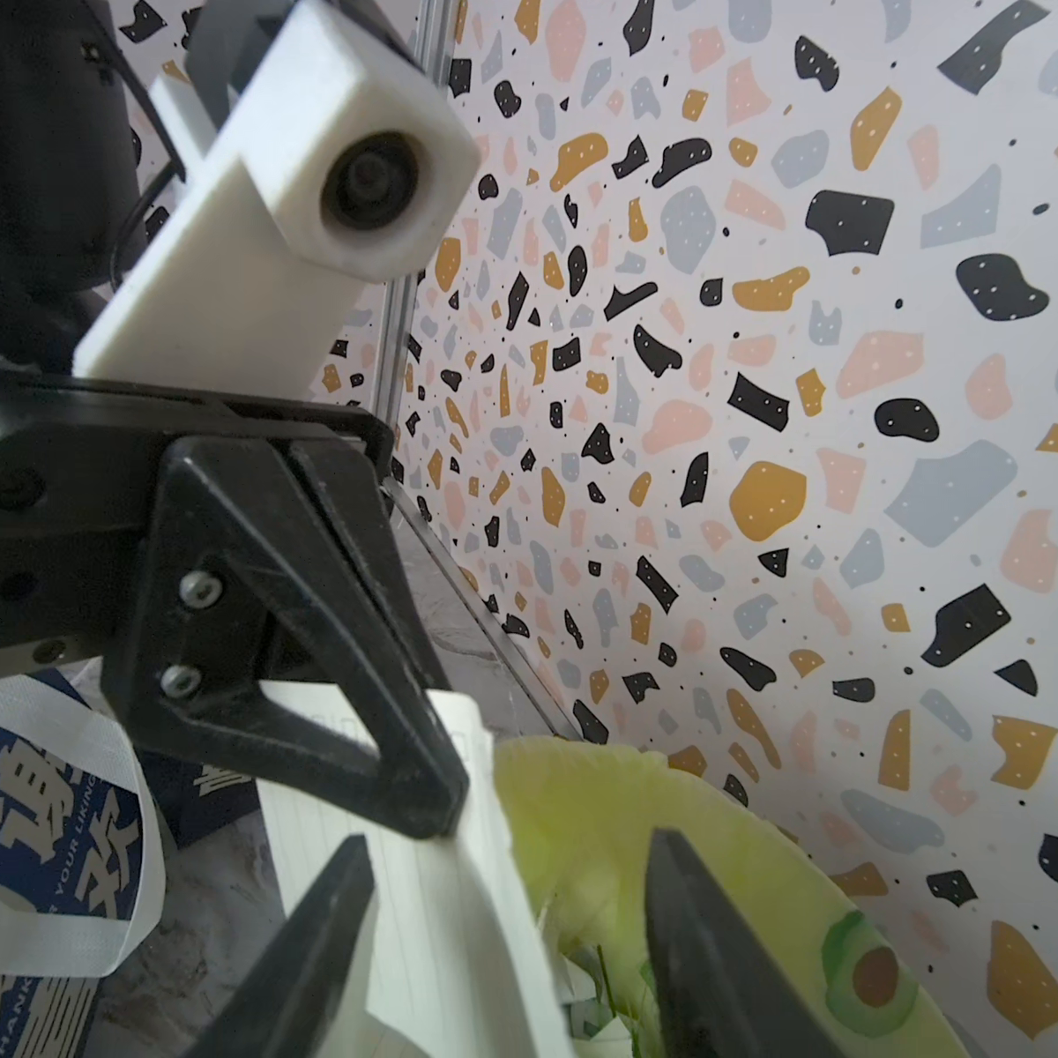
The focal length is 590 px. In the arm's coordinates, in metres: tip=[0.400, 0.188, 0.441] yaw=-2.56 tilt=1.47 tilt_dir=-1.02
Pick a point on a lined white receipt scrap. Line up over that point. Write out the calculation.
Lined white receipt scrap: pixel (458, 975)
Where the gripper would land: (518, 863)
Offset right in the image ≈ -0.004 m
Offset up in the image ≈ -0.007 m
Image right, in the arm's axes = (cos(yaw), sin(yaw)) = (cos(-2.56), sin(-2.56)) = (-0.836, -0.549)
Image up, in the arm's axes = (-sin(yaw), cos(yaw)) = (0.549, -0.836)
Move = offset right * image right + offset up * image up = -0.004 * (-0.836, -0.549) + (-0.007) * (0.549, -0.836) = (0.000, 0.008) m
Goal = tip + move = (0.400, 0.188) + (0.000, 0.008) = (0.400, 0.196) m
Length of the move = sqrt(0.000^2 + 0.008^2) = 0.008 m
Already lined up (within 0.02 m)? 0.008 < 0.02, so yes
